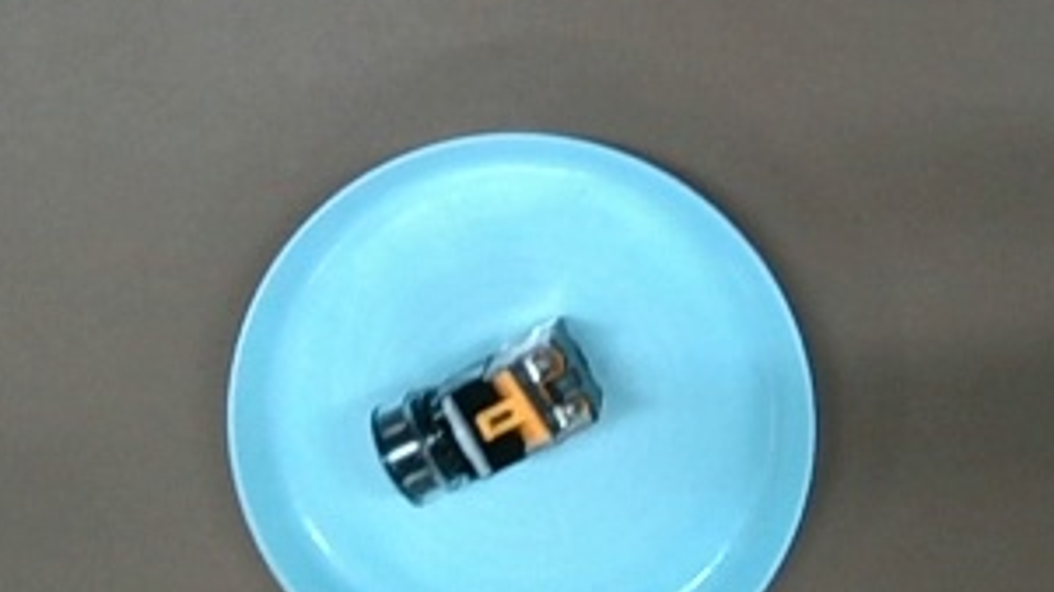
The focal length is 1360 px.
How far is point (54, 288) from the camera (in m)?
0.455
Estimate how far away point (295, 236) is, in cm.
42.7
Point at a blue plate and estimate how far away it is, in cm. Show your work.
Pixel: (562, 583)
Endpoints: (229, 423), (814, 423)
Size in pixels = 814 - 229 = 585 px
Real size ≈ 18.6 cm
Depth = focal length × real size / size in pixels = 1360 × 18.6 / 585 = 43.2 cm
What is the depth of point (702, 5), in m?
0.430
